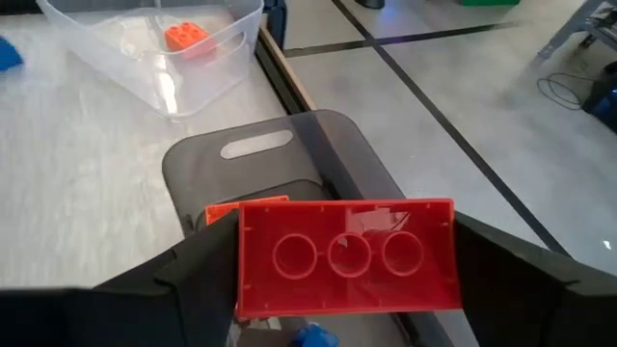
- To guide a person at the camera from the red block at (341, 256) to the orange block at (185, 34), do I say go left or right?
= left
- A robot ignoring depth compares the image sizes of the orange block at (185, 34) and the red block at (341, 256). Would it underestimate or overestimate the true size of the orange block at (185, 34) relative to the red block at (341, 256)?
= underestimate
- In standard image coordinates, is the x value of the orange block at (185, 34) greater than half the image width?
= no
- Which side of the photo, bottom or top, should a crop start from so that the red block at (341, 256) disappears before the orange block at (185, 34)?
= bottom
